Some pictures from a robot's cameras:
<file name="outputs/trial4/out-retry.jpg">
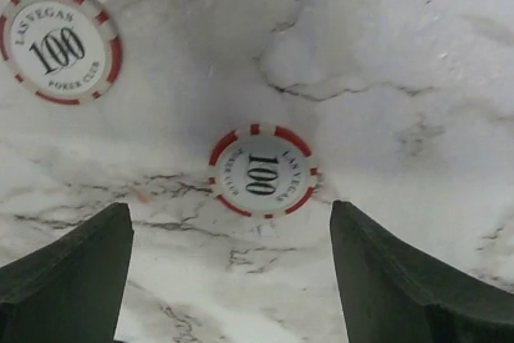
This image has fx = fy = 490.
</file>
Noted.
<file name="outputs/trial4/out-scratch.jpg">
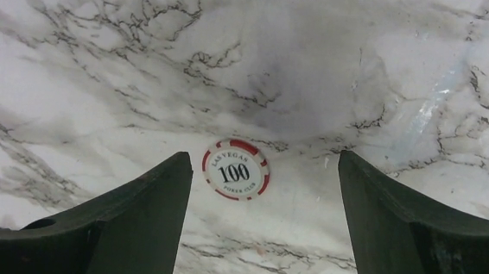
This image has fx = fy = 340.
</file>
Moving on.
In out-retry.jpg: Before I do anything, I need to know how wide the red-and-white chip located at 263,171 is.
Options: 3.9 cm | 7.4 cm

3.9 cm

